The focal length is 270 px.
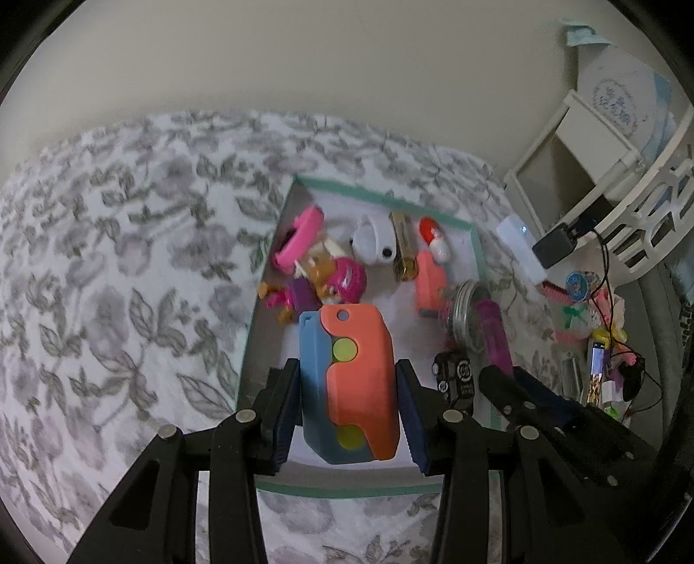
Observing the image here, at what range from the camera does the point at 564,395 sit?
0.27 m

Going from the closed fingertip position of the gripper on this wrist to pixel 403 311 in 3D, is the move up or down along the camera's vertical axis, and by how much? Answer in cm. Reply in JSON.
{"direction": "up", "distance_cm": 2.1}

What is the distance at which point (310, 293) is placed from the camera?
0.20 metres

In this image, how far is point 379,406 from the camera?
10.1 cm

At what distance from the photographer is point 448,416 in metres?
0.07

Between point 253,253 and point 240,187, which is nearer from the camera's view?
point 253,253

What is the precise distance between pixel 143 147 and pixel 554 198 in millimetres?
961

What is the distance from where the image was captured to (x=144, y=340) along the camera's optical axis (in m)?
0.19

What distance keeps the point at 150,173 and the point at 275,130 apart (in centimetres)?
19.8

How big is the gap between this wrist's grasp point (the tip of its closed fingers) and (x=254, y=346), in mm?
106

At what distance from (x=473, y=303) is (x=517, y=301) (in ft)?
0.49

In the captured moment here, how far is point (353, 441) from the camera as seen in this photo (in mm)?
97

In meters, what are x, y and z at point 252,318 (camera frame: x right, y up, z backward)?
(-0.071, -0.015, -0.196)

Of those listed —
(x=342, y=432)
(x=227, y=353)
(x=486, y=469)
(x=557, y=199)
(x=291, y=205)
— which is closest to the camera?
(x=486, y=469)

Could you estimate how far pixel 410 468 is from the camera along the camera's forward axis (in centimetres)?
19.7

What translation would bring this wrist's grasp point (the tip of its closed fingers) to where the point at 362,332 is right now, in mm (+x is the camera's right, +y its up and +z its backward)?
(7, 20, 18)

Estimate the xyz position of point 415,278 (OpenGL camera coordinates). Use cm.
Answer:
(7.4, 2.1, -27.8)

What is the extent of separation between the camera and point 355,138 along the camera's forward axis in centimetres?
37.5

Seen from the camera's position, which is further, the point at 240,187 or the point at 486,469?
the point at 240,187

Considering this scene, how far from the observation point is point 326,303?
203 mm

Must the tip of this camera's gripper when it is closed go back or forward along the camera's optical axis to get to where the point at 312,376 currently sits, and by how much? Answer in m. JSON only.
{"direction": "back", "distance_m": 0.024}

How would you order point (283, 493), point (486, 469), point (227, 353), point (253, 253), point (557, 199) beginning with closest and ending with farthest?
point (486, 469) → point (283, 493) → point (227, 353) → point (253, 253) → point (557, 199)

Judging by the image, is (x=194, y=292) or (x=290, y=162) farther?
(x=290, y=162)

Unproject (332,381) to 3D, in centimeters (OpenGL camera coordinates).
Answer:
(-0.5, -3.3, -10.4)

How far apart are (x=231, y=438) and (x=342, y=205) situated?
0.28 metres

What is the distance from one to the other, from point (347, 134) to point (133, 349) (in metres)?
0.42

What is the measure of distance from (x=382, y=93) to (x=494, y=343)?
0.44 metres
